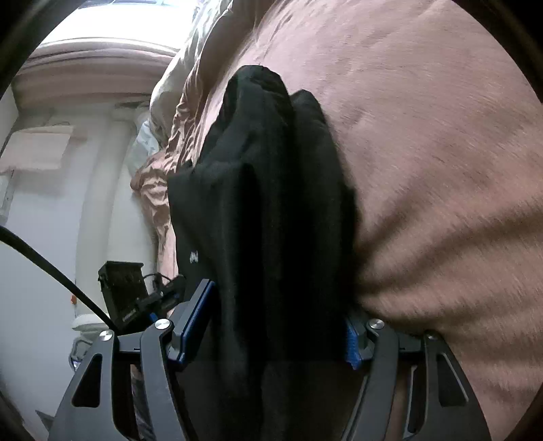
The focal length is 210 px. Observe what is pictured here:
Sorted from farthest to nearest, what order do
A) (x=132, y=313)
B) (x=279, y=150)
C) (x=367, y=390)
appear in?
(x=132, y=313), (x=279, y=150), (x=367, y=390)

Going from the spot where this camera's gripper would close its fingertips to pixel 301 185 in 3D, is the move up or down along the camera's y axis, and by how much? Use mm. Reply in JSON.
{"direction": "up", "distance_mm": 59}

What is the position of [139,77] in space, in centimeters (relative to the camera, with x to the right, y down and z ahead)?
(-85.5, -102.5, 97.8)

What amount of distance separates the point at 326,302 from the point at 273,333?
2.9 cm

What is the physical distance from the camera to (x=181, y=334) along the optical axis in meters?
0.07

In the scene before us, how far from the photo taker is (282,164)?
0.10m

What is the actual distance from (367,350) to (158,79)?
1.63 m

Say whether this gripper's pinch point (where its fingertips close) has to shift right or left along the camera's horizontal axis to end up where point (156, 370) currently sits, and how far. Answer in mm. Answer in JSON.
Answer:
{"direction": "left", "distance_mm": 38}

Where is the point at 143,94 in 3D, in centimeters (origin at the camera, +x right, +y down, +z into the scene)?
(-89.1, -98.0, 114.4)

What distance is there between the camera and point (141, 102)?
1.21m

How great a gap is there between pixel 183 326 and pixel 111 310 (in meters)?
0.29

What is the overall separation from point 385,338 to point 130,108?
1889mm

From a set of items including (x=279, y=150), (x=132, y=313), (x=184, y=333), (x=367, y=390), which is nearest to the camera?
(x=367, y=390)

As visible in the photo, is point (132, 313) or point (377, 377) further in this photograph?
point (132, 313)

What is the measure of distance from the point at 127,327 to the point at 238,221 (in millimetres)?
289

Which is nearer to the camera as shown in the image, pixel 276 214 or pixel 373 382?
pixel 373 382

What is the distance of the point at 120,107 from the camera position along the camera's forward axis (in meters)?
1.18

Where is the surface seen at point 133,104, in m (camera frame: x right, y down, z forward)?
(-1.016, -0.956, 1.200)

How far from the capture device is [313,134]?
11.6cm

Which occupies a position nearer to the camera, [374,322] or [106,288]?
[374,322]

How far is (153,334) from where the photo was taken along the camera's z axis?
0.07 metres

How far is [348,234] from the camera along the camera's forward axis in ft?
0.36

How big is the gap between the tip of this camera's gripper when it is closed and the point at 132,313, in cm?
25.6

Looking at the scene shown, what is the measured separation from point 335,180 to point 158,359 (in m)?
0.11

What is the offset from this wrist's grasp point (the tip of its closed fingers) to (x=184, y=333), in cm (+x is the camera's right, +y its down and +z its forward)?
(-3.4, 0.8, -5.3)

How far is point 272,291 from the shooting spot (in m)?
0.09

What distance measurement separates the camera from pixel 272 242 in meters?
0.10
